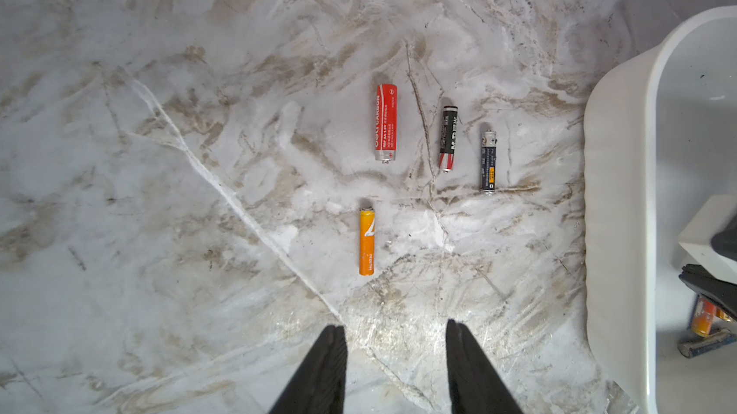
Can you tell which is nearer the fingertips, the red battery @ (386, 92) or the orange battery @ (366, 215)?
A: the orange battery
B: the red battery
A
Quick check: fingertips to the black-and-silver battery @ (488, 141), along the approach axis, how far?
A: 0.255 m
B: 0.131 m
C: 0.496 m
B
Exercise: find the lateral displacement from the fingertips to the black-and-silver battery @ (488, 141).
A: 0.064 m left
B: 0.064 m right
B
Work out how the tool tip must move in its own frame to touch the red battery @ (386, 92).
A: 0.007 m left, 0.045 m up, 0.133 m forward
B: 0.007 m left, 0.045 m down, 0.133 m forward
A
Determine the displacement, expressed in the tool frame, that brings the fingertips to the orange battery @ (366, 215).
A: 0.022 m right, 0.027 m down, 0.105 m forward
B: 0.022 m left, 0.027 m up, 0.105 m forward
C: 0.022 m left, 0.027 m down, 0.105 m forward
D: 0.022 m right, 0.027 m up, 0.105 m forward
C
